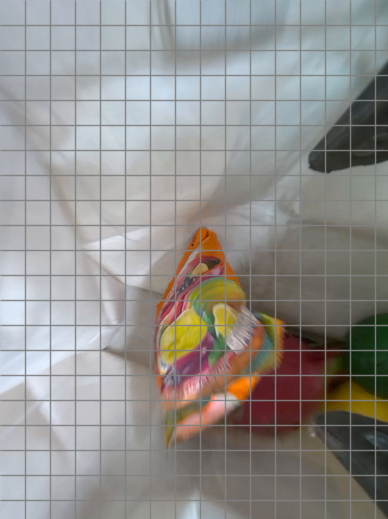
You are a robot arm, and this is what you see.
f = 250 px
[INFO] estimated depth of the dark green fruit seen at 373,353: 18.1 cm.
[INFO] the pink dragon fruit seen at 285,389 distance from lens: 17.7 cm.
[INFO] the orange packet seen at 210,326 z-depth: 16.1 cm.
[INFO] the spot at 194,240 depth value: 23.5 cm.
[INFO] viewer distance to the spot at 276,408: 17.4 cm.
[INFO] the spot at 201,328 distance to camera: 16.5 cm.
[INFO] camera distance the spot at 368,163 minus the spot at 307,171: -10.9 cm.
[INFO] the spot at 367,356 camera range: 18.4 cm.
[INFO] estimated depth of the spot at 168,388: 16.6 cm.
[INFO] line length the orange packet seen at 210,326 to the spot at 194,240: 9.7 cm.
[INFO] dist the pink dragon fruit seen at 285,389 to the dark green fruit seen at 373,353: 6.6 cm.
